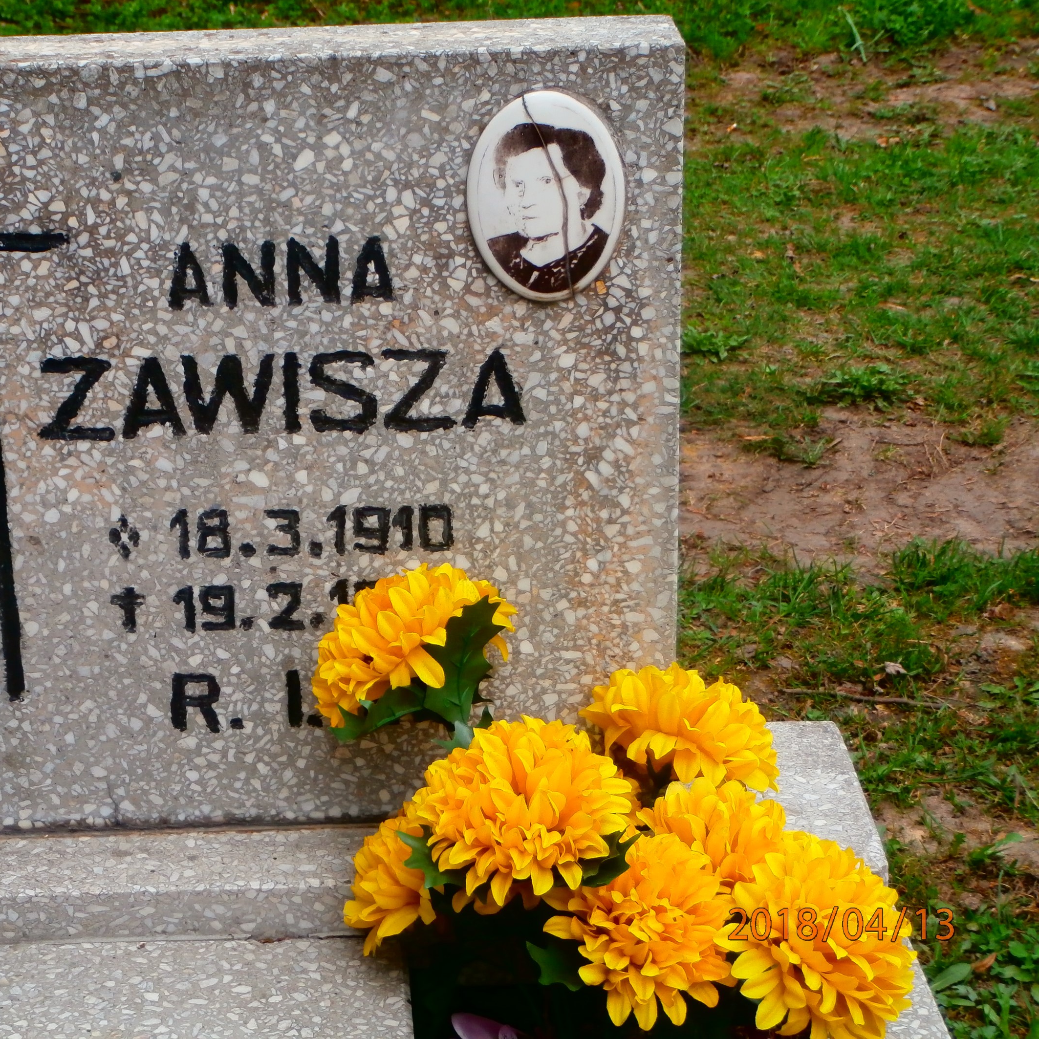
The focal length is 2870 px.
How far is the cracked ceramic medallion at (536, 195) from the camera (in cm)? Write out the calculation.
Edges: (545, 89), (545, 301)
Physical size ≈ 14.1 cm
Apparent size = 301 - 89 = 212 px
Distance from the camera = focal length × physical size / apparent size = 2870 × 14.1 / 212 = 190.9 cm
